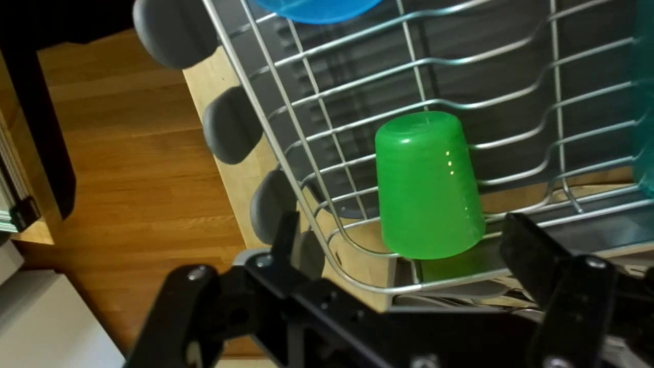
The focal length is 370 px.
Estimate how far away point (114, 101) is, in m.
1.379
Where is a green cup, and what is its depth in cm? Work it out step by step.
Location: (429, 189)
Endpoints: (409, 114), (439, 258)
Apparent span = sqrt((439 - 409)**2 + (258 - 114)**2) = 147 px
Real span ~ 10.2 cm
Distance = focal length * real span / apparent span = 370 * 10.2 / 147 = 25.7 cm
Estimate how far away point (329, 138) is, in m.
0.316
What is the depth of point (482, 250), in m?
0.286
